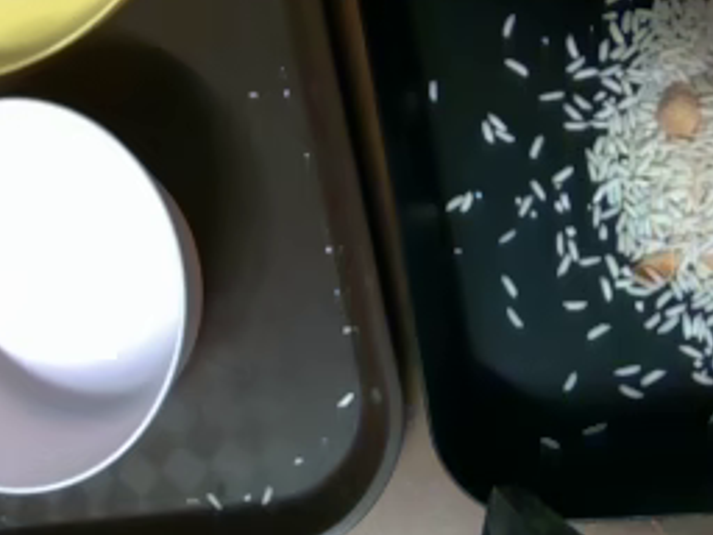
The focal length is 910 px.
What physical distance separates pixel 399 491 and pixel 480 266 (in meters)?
0.07

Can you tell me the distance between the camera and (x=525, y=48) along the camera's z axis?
274mm

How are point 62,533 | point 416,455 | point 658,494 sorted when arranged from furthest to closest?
point 62,533, point 416,455, point 658,494

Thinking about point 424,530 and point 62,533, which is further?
point 62,533

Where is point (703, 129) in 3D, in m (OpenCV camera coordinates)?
(0.093, -0.038, 0.264)

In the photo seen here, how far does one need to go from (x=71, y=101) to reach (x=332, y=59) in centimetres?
9.4

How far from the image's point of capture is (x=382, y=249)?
283 mm

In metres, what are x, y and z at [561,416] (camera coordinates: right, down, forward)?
(0.057, 0.043, 0.275)

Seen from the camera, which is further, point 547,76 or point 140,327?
point 140,327

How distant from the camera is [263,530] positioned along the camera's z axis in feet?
0.96

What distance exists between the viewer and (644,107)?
26.8cm

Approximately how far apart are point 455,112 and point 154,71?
10.0 cm

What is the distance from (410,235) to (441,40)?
2.36 inches

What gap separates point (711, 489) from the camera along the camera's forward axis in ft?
0.83

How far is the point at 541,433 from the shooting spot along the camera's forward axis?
27.7 centimetres

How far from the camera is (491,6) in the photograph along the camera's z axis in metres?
0.28

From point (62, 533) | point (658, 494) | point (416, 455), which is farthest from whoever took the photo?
point (62, 533)

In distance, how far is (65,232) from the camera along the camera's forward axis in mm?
298

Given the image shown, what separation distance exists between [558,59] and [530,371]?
9.1 centimetres

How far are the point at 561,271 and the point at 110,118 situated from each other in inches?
6.03

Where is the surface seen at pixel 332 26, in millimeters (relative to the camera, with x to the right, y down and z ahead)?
(-8, -76, 285)

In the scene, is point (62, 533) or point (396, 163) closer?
point (396, 163)

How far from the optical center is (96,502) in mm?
306
